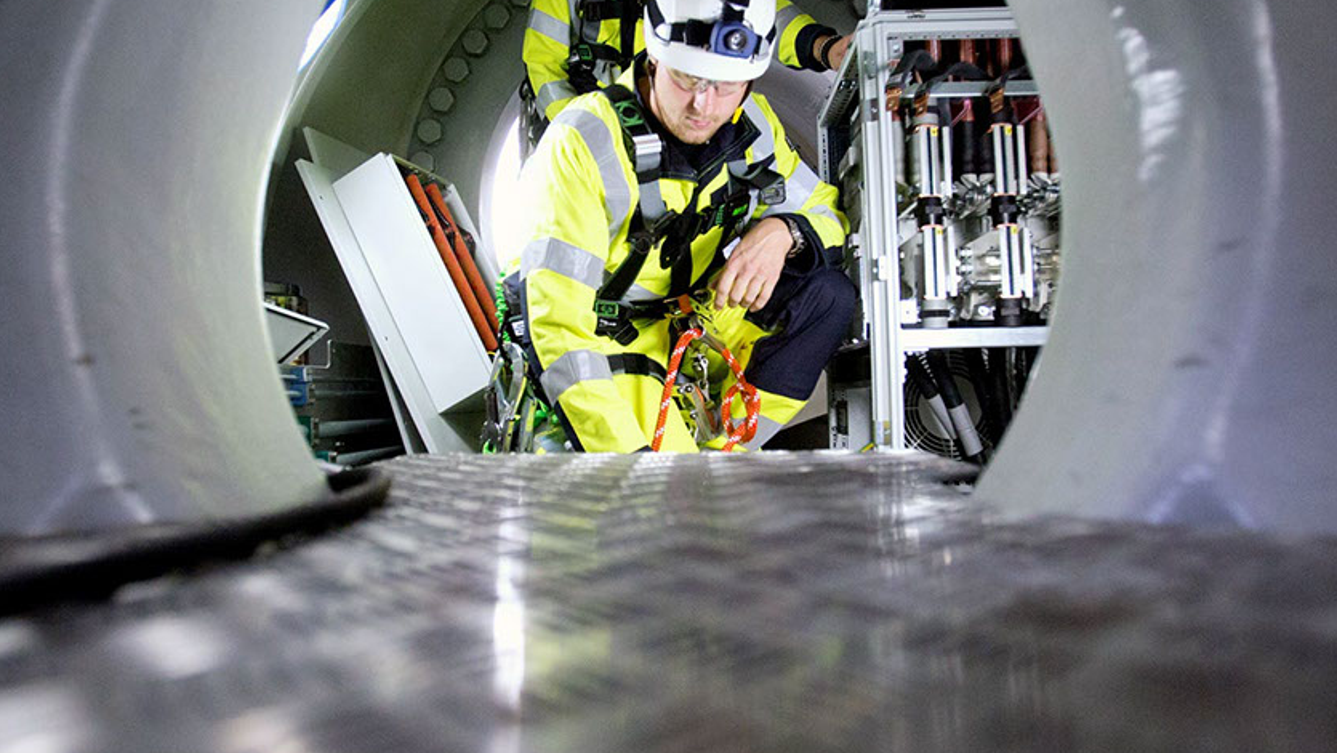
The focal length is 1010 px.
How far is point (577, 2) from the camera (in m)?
2.29
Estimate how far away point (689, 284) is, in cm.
202.1
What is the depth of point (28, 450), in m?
0.68
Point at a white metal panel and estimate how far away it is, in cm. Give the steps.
Pixel: (380, 322)
Endpoints: (306, 162), (437, 450)
Apparent span = √((437 - 306)² + (450 - 162)²) = 316 px
True span ≈ 69.5 cm
Depth = focal length · true span / apparent span = 1010 · 69.5 / 316 = 222.1 cm
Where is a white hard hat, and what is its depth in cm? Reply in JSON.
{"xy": [713, 12], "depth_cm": 184.5}
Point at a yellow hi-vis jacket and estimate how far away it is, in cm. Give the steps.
Pixel: (598, 245)
Endpoints: (559, 407), (746, 96)
Apparent span = √((746 - 559)² + (407 - 96)²) = 363 px
True span ≈ 64.1 cm
Depth = focal length · true span / apparent span = 1010 · 64.1 / 363 = 178.3 cm
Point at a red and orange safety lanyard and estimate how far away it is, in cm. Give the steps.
Pixel: (726, 404)
Endpoints: (679, 298), (742, 444)
Apparent span = √((742 - 679)² + (444 - 298)²) = 159 px
True span ≈ 29.6 cm
Depth = focal length · true span / apparent span = 1010 · 29.6 / 159 = 188.0 cm
